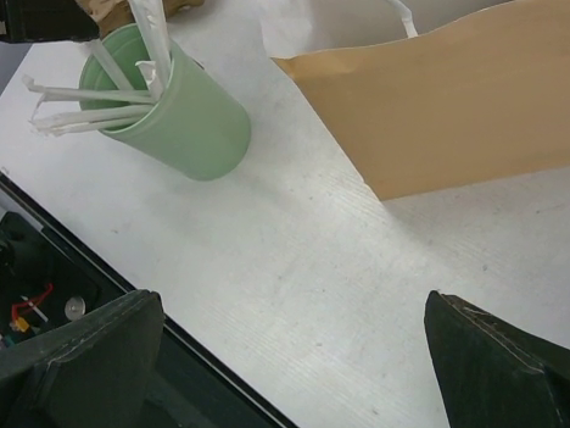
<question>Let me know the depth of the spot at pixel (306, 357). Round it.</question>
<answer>19 inches</answer>
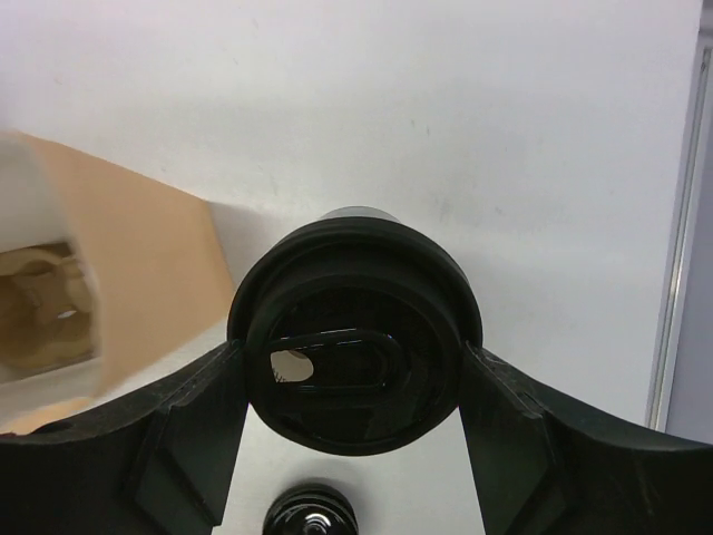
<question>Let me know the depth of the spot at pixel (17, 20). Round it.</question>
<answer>17 inches</answer>
